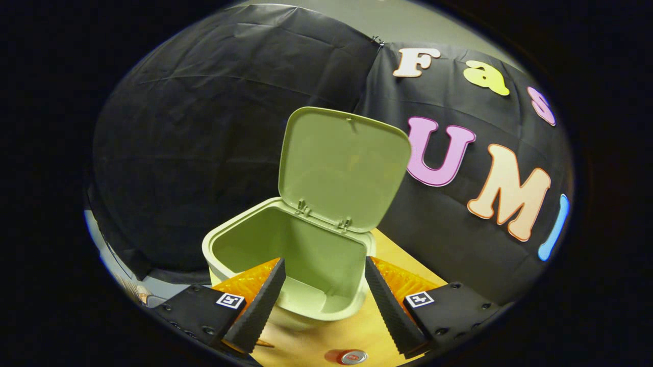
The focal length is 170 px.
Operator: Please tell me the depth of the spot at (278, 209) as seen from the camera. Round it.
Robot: approx. 10 inches
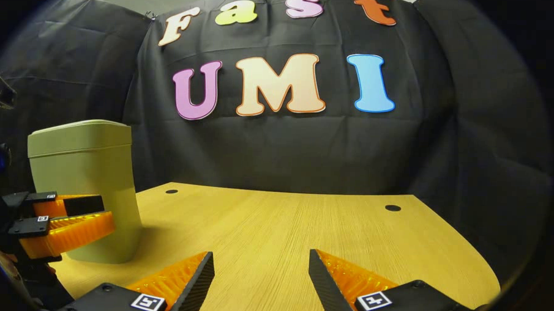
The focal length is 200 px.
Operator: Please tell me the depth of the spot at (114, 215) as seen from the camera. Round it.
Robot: approx. 9 inches
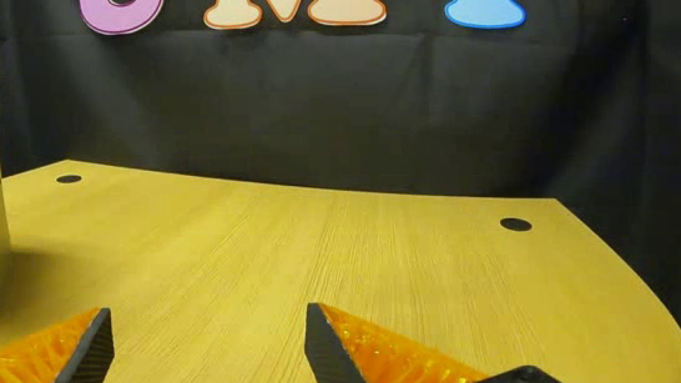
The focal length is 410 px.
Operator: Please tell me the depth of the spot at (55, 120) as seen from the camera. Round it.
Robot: approx. 32 inches
